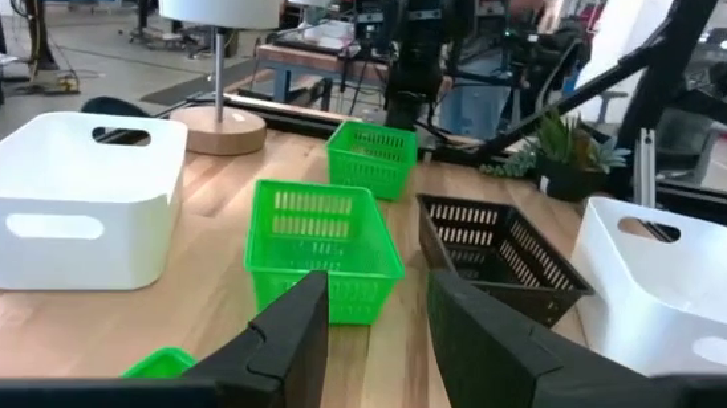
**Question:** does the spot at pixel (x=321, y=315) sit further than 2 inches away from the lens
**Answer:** Yep.

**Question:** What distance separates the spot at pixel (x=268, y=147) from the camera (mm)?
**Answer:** 689 millimeters.

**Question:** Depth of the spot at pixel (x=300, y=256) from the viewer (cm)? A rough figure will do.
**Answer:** 41 centimeters.

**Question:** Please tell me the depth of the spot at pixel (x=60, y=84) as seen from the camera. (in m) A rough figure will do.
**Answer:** 3.49 meters.

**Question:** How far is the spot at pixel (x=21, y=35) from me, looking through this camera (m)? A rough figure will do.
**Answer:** 3.94 meters.

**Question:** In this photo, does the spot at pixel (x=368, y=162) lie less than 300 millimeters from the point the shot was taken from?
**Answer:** Nope.

